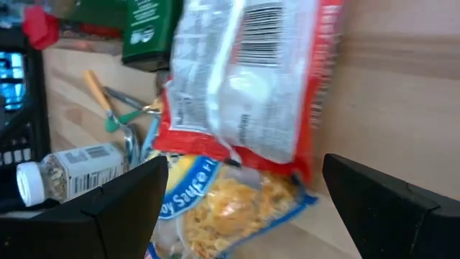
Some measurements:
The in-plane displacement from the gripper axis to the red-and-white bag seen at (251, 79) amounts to 1 mm right and 38 mm up.
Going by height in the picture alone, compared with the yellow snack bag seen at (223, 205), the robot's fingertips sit higher.
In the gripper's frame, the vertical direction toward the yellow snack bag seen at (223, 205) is down.
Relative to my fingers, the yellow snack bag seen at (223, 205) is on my left.
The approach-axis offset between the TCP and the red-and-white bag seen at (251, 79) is 20 mm.
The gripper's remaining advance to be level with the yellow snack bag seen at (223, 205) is 28 mm.
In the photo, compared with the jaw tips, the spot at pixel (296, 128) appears higher.
